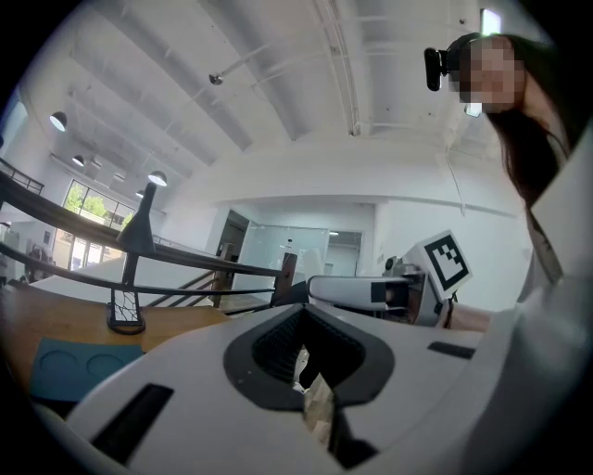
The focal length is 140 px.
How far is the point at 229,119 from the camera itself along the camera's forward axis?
2351 mm

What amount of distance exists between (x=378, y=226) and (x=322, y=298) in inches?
130.92

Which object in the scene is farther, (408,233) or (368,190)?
(368,190)

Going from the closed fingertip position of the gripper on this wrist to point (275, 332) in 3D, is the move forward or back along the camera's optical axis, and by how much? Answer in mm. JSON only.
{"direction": "back", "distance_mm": 39}

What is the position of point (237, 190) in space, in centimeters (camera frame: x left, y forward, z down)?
(126.9, 270.1, -97.3)

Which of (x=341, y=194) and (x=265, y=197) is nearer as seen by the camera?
(x=341, y=194)

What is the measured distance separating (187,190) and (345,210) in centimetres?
499.1

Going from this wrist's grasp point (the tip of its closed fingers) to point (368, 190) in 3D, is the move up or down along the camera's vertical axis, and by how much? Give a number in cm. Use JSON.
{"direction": "up", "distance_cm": 66.0}

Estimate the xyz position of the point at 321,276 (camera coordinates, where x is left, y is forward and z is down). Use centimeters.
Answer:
(-2.3, 14.1, 4.0)

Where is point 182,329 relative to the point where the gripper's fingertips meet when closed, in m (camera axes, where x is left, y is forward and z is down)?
(0.458, 0.277, 0.305)

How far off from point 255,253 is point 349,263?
2.835 m

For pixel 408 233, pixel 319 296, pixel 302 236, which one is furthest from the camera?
pixel 302 236

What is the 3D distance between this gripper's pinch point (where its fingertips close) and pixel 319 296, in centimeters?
2.6

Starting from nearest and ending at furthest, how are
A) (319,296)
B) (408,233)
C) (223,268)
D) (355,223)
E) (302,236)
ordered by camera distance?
1. (319,296)
2. (223,268)
3. (408,233)
4. (355,223)
5. (302,236)

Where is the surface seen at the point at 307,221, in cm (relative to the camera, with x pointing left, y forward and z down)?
(-24.1, 389.7, -45.1)

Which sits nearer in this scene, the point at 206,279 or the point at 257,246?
the point at 206,279

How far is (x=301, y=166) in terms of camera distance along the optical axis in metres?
2.225

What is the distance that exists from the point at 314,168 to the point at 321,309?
7.657 ft

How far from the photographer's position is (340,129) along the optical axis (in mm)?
2187

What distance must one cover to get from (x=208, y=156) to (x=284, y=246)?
3.526 m

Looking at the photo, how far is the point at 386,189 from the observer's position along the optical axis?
1.563 meters

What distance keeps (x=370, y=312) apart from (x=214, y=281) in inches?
105.75

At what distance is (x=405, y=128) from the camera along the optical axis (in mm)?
1570

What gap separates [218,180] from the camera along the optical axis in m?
3.158

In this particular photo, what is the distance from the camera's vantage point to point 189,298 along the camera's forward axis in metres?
1.777

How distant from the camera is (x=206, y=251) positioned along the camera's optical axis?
118.04 inches

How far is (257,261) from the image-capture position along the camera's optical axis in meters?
4.165
